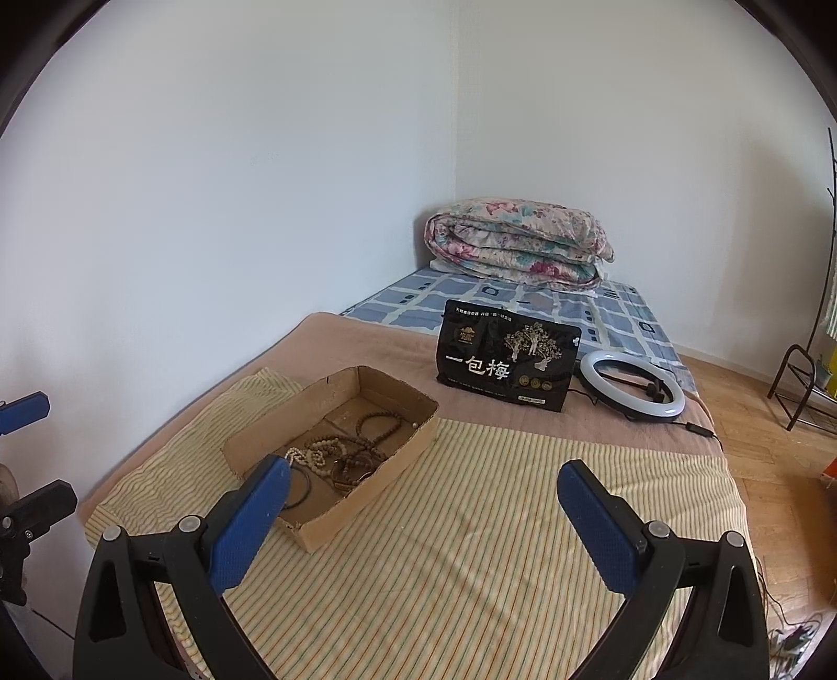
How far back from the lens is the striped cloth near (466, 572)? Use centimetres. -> 28.1 cm
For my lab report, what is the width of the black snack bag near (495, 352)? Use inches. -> 5.8 in
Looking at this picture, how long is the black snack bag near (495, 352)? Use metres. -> 0.233 m
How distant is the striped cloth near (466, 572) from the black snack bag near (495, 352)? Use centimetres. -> 35.1 cm
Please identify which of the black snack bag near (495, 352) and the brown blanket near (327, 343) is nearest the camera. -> The black snack bag
